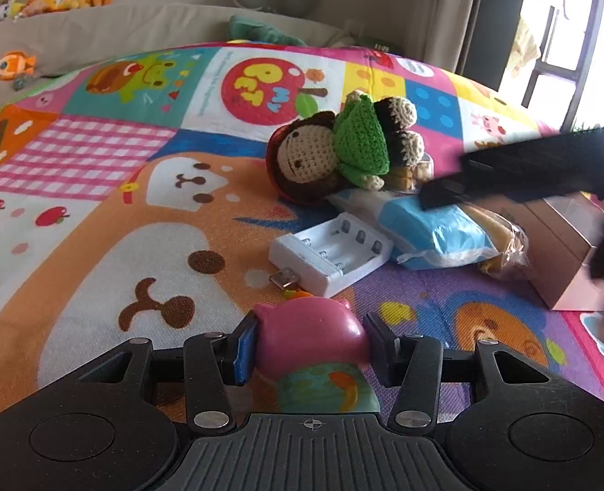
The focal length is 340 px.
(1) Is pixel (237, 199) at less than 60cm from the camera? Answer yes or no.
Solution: Yes
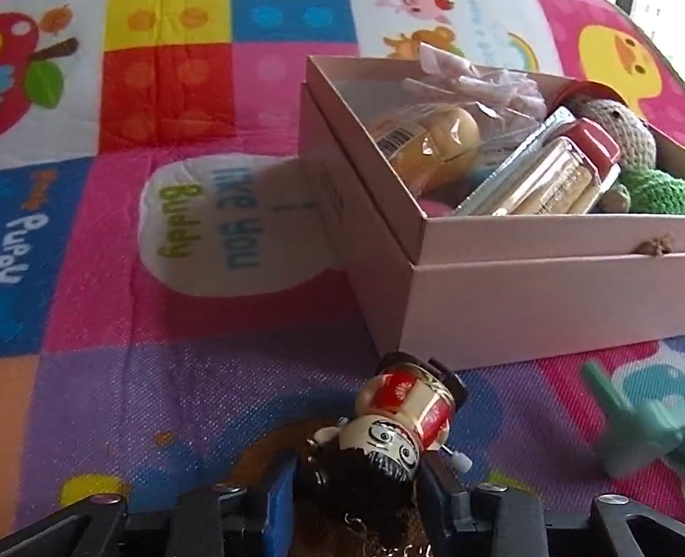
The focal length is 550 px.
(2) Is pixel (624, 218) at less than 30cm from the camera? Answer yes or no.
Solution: Yes
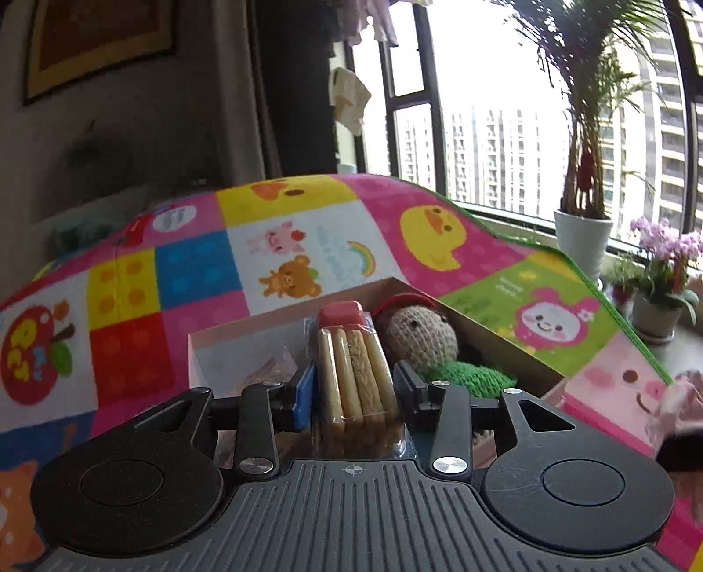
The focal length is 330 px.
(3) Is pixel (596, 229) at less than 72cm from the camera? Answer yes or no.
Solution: No
